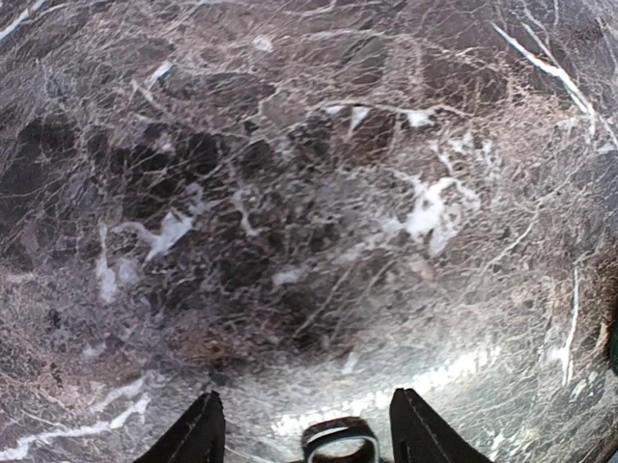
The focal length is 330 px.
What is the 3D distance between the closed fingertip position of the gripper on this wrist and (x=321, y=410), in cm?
2.6

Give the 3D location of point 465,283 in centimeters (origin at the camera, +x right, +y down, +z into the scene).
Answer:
(6.4, 2.0, 11.7)

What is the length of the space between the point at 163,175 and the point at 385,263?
81mm

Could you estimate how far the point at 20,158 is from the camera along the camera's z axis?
93 mm

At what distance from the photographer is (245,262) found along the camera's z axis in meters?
0.107

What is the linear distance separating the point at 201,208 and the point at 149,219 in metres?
0.018

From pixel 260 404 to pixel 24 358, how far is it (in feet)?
0.334

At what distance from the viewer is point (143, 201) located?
10.1 cm

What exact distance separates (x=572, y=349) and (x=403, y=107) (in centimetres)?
15.7

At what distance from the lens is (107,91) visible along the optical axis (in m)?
0.096

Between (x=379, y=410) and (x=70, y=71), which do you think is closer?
(x=70, y=71)

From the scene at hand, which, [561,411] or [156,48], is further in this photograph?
[561,411]

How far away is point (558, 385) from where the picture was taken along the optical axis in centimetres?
13.2

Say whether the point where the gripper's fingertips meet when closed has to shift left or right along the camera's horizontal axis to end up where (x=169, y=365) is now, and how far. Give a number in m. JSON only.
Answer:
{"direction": "left", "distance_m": 0.049}

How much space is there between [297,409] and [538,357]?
4.71 inches

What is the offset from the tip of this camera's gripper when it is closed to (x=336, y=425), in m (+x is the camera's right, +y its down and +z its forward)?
(0.012, 0.022, 0.023)

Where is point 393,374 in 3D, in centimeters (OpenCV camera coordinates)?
(3.6, 5.5, 11.6)

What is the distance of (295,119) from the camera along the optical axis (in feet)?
0.344

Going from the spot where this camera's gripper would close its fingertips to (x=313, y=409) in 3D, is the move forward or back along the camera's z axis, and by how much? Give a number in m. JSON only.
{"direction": "forward", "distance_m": 0.021}

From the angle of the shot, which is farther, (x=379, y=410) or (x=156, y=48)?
(x=379, y=410)

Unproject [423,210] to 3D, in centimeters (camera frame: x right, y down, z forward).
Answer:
(4.4, -0.8, 11.3)

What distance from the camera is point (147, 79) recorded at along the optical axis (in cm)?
9.7

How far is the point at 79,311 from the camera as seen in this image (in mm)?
100

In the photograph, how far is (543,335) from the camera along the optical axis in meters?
0.126

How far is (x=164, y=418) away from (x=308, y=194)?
3.96 inches
